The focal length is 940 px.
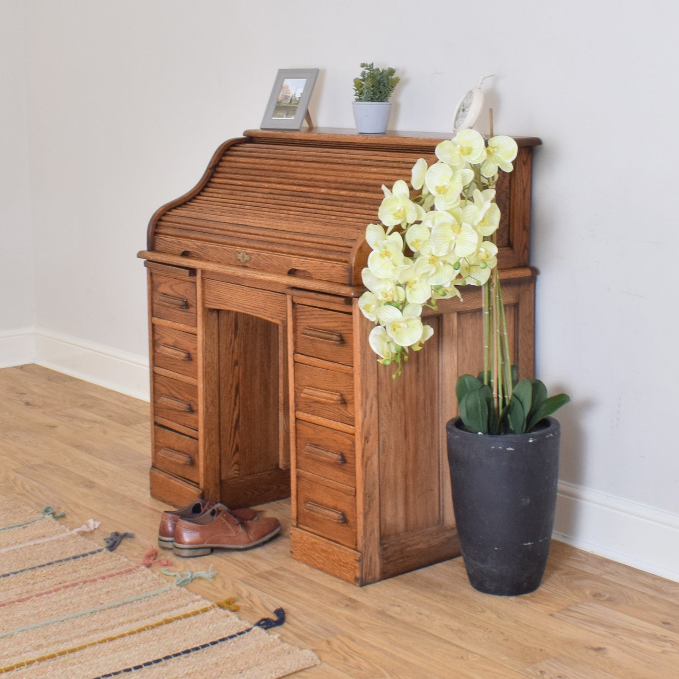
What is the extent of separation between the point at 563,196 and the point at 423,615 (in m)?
1.13

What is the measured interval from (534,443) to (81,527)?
1.31 meters

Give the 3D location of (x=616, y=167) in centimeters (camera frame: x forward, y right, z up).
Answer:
(233, 69, 43)

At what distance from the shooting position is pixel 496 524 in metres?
2.14

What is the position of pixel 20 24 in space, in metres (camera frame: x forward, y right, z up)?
(4.49, -1.53, 1.51)

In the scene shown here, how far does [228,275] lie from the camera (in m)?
2.60

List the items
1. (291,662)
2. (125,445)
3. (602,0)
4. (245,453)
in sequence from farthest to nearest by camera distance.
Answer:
(125,445), (245,453), (602,0), (291,662)

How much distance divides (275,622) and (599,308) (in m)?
1.13

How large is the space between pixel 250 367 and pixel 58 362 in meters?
2.05

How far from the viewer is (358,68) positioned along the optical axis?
9.74 feet

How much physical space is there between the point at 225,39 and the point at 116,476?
1.61 metres

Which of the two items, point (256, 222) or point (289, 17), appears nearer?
point (256, 222)

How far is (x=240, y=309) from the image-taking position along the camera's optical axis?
2.58 m

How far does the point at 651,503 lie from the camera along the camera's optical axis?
93.3 inches

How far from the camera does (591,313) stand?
2432mm

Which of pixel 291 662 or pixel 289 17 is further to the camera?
pixel 289 17

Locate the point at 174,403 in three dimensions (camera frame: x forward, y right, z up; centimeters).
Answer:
(283, -50, -19)

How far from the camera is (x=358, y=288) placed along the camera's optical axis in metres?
2.17

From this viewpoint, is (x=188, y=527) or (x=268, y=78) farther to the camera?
(x=268, y=78)

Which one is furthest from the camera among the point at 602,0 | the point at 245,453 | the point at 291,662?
the point at 245,453

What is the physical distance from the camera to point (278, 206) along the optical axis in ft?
8.43

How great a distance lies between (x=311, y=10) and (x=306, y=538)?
173 cm

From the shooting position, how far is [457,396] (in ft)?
7.34
